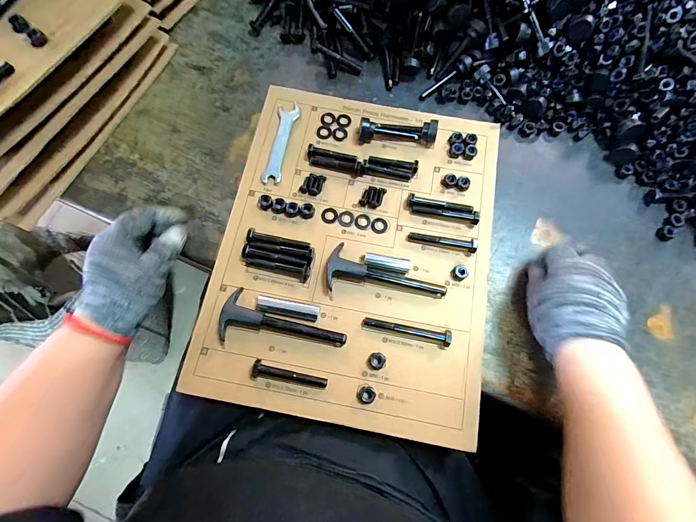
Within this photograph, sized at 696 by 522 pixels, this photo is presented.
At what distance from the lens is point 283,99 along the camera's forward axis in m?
0.439

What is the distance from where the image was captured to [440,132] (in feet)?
1.419

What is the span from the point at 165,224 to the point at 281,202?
12.2cm

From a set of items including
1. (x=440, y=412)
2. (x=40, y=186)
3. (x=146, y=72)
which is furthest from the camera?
(x=146, y=72)

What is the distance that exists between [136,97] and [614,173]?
0.623 m

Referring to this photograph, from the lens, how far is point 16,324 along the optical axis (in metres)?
0.654

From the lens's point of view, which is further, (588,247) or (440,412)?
(588,247)

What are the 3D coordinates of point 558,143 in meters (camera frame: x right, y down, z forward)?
(0.275, -0.153, 0.445)

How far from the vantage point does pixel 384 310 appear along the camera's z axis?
1.220 feet

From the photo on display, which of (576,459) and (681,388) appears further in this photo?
(681,388)

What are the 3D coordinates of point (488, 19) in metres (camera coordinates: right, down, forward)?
(0.183, -0.316, 0.447)

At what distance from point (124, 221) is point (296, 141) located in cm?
21.0

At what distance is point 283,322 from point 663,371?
406 millimetres

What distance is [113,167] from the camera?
0.419 meters

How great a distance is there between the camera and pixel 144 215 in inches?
13.10

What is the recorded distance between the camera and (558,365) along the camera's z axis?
11.73 inches

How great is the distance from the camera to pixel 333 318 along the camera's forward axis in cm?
36.8

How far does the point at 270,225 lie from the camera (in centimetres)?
39.5

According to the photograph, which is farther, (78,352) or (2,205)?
(2,205)

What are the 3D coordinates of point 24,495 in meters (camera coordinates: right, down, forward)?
(-0.251, 0.182, 0.265)

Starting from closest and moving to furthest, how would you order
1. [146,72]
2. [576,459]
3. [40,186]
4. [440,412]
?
[576,459]
[440,412]
[40,186]
[146,72]

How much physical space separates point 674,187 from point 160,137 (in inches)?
25.16
